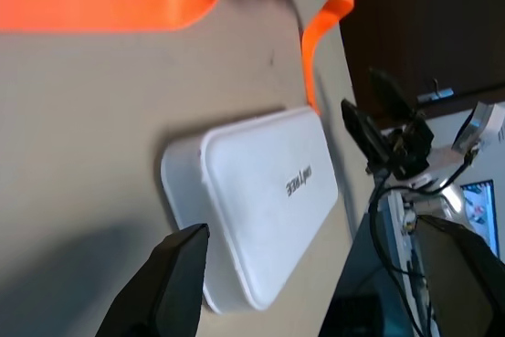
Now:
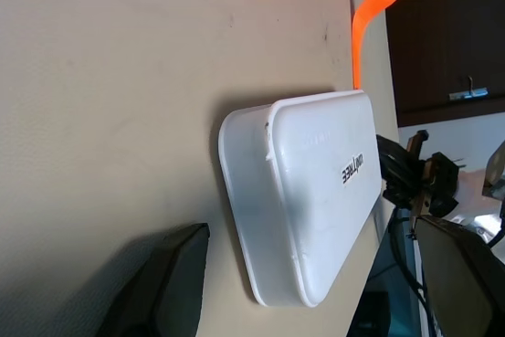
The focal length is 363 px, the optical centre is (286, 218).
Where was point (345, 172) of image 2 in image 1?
[290, 185]
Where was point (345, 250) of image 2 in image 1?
[296, 256]
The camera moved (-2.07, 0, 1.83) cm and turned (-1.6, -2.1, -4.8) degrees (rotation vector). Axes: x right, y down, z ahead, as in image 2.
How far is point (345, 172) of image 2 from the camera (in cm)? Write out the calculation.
Same point in image 1: (290, 185)
Lens distortion: small
Corrected for the turn = (290, 185) rotated by (1.6, 2.1, 4.8) degrees = (307, 176)
Parallax in x = 307 − 345 = -38 px
Pixels from centre = 307 − 286 = 21 px
Depth = (focal length × move right − pixels from centre × move ahead) / parallax = (363 × (-2.07) − 21 × 1.83) / (-38) = (-751.41 − 38.43) / (-38) = -789.84 / (-38) = 20.8 cm
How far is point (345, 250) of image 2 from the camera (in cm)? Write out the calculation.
Same point in image 1: (296, 256)
Lens distortion: small
Corrected for the turn = (296, 256) rotated by (1.6, 2.1, 4.8) degrees = (306, 247)
Parallax in x = 306 − 345 = -39 px
Pixels from centre = 306 − 286 = 20 px
Depth = (focal length × move right − pixels from centre × move ahead) / parallax = (363 × (-2.07) − 20 × 1.83) / (-39) = (-751.41 − 36.6) / (-39) = -788.01 / (-39) = 20.2 cm
